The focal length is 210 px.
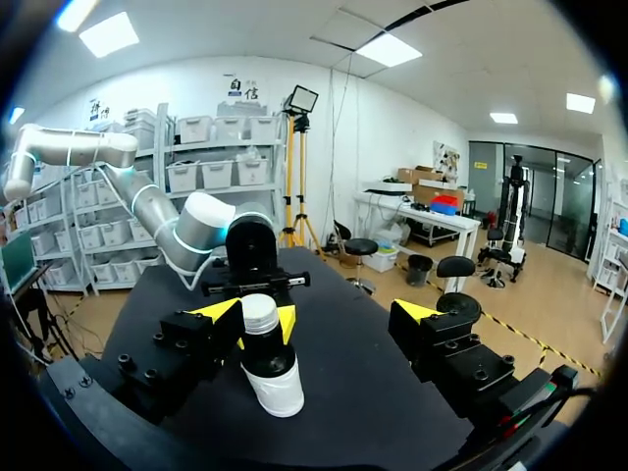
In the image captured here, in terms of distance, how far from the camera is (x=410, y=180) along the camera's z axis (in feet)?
9.136

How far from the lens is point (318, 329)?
40.5 centimetres

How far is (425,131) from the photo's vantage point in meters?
3.127

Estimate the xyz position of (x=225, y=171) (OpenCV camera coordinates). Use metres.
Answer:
(-0.792, -0.518, 1.572)

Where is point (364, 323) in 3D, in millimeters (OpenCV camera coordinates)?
(101, 200, 417)

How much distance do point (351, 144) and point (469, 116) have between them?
2921mm

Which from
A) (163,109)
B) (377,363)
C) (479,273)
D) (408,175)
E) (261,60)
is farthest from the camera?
(408,175)

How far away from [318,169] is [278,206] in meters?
0.719

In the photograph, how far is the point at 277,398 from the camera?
180 mm

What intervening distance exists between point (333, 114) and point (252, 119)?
1198 mm

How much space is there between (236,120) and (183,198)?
0.943m

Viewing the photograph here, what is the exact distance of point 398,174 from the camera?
2948mm

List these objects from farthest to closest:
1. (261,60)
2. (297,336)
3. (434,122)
(434,122), (261,60), (297,336)

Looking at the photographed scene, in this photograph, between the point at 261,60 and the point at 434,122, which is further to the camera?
the point at 434,122

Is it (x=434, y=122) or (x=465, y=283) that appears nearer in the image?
(x=465, y=283)

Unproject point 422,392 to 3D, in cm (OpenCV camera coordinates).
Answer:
(16.6, 25.6, 22.6)

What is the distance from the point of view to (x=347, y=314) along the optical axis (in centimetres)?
45.0

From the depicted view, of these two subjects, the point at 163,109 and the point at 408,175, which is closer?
the point at 163,109

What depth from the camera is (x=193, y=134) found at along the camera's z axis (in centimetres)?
138.7

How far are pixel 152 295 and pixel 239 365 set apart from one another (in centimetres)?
37.9

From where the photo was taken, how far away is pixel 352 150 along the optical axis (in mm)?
2610

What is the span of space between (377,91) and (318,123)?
1.204 metres

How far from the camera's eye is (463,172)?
13.228 feet
